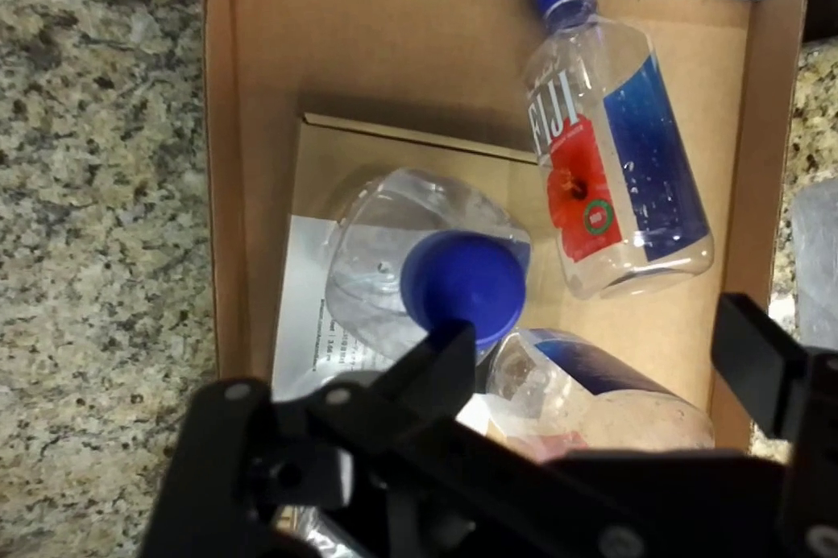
Not the pixel distance, the real one: how far is the red flower label near (581, 206) from the carton near (395, 53)?

around 14.2 cm

What's the z-distance of the red flower label near (581, 206) from the camera?

around 27.7 cm

What is the depth value of the carton?

around 33.0 cm

